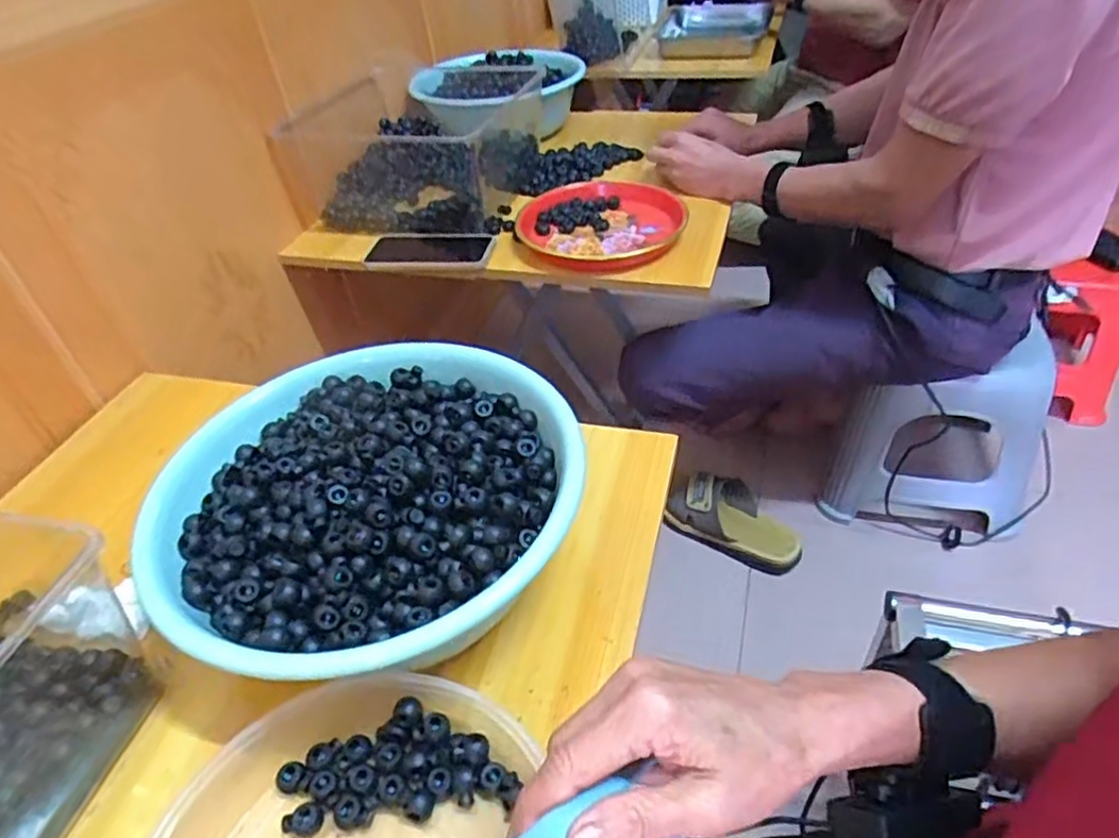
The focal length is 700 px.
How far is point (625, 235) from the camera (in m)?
0.891
